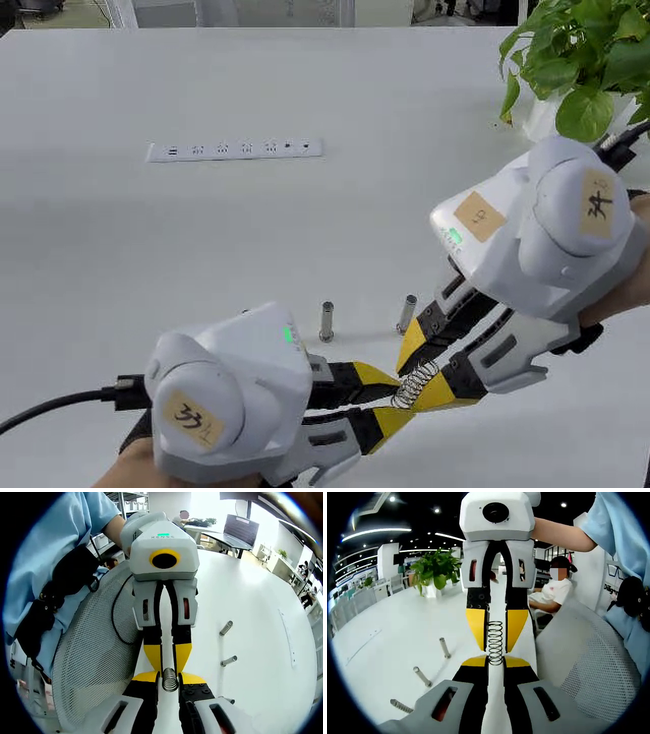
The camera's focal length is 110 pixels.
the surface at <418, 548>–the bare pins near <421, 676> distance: 6654 millimeters.
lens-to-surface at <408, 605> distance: 481 millimeters.
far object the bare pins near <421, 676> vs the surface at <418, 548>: The surface at <418, 548>.
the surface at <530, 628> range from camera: 351 millimeters.
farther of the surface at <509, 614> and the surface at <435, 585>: The surface at <435, 585>.
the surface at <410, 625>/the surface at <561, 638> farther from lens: The surface at <410, 625>.
